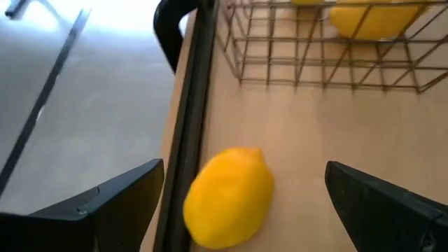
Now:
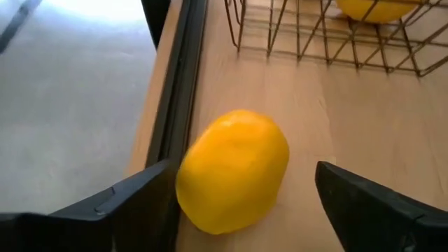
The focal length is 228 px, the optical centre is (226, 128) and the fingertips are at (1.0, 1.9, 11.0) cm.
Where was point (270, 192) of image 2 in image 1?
[258, 213]
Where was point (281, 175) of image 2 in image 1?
[269, 200]
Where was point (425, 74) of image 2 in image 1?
[424, 90]
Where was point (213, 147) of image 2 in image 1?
[209, 181]
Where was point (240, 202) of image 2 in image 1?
[230, 225]
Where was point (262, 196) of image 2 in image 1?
[250, 218]
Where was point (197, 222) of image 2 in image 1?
[199, 241]
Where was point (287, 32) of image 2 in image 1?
[285, 60]
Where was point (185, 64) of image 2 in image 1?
[193, 103]
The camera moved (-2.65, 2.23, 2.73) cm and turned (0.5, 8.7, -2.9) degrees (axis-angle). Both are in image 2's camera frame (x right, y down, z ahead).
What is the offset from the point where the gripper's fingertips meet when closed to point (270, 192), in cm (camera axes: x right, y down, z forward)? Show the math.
Match in image 1: (258, 213)
Lens distortion: small
With the camera's turn undone = (258, 213) rotated by (-0.5, -8.7, 2.9) degrees = (219, 215)
Disparity in x = 219 - 270 = -51 px
Pixels from centre = 219 - 226 = -7 px
Depth = (focal length * move right - pixels from centre * move ahead) / disparity = (228 * (-2.65) - (-7) * 2.73) / (-51) = (-604.2 - (-19.11)) / (-51) = -585.09 / (-51) = 11.5 cm
Right of the camera = (x - centre x) * depth / focal length = (270 - 226) * 11.5 / 228 = 2.2 cm
Down from the camera = (y - centre y) * depth / focal length = (192 - 128) * 11.5 / 228 = 3.2 cm
From the fingertips = (right, down, depth) - fingertips = (2.2, 3.2, 11.5) - (1.0, 1.9, 11.0) = (1.2, 1.3, 0.5) cm
Would closing now pinch that exact spot? maybe
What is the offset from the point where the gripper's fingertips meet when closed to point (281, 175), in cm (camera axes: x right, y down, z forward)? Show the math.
Match in image 1: (269, 200)
Lens distortion: small
With the camera's turn undone = (269, 200) rotated by (-0.5, -8.7, 2.9) degrees = (230, 202)
Disparity in x = 230 - 281 = -51 px
Pixels from centre = 230 - 226 = 4 px
Depth = (focal length * move right - pixels from centre * move ahead) / disparity = (228 * (-2.65) - 4 * 2.73) / (-51) = (-604.2 - 10.92) / (-51) = -615.12 / (-51) = 12.1 cm
Right of the camera = (x - centre x) * depth / focal length = (281 - 226) * 12.1 / 228 = 2.9 cm
Down from the camera = (y - centre y) * depth / focal length = (175 - 128) * 12.1 / 228 = 2.5 cm
From the fingertips = (right, down, depth) - fingertips = (2.9, 2.5, 12.1) - (1.0, 1.9, 11.0) = (1.9, 0.6, 1.1) cm
Would closing now pinch that exact spot? maybe
